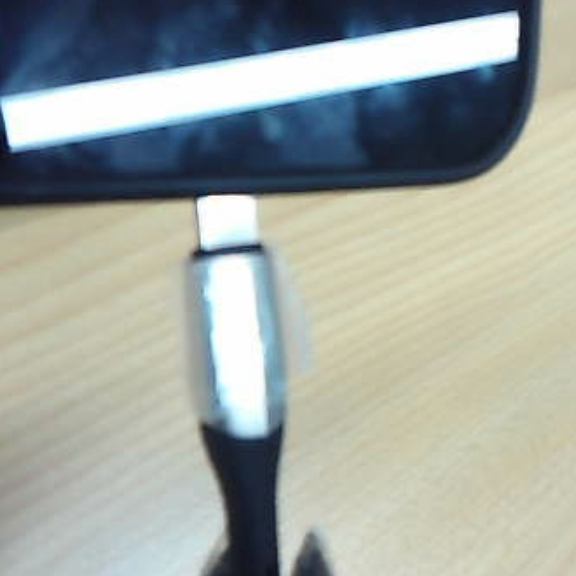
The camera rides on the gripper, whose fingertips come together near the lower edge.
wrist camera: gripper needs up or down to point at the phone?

The gripper should go up.

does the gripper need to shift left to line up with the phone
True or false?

True

